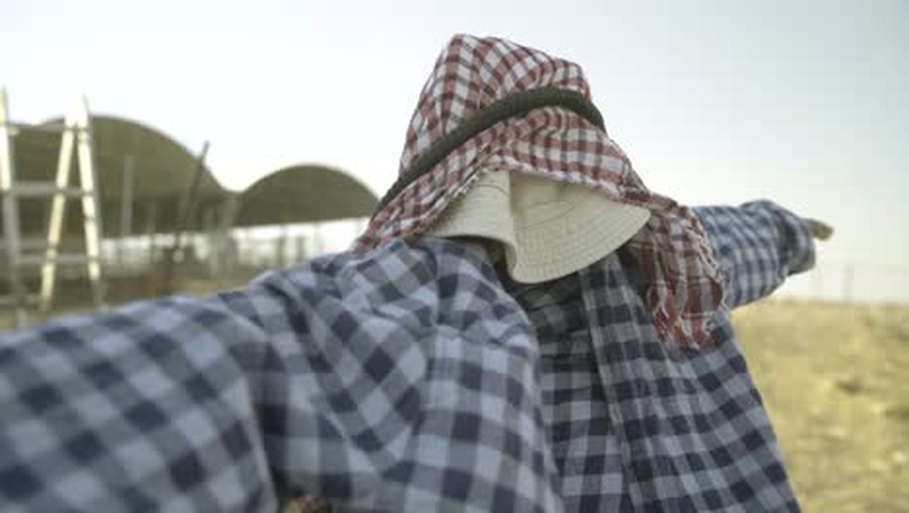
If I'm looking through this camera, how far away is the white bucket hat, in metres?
The white bucket hat sits about 1.38 m away.
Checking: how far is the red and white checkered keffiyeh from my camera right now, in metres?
Somewhere near 1.40 m.
